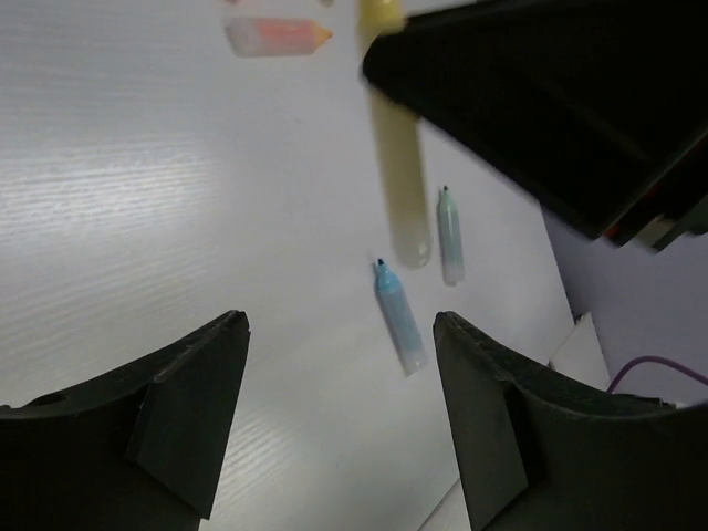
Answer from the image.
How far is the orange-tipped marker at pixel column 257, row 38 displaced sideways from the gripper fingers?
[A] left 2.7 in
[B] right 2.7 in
A
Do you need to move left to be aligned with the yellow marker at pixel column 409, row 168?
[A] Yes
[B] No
B
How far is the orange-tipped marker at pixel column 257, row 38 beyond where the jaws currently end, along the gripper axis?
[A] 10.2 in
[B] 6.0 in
A
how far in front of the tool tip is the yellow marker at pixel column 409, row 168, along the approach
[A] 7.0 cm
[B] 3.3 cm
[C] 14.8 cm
B
